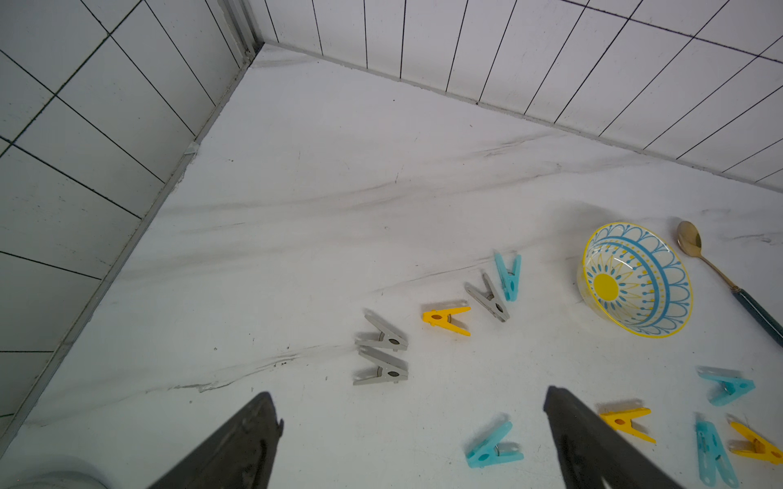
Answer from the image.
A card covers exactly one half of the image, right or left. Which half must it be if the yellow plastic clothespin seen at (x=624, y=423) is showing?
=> left
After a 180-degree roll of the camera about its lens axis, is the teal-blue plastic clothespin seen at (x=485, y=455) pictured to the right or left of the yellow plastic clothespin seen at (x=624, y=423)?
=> right
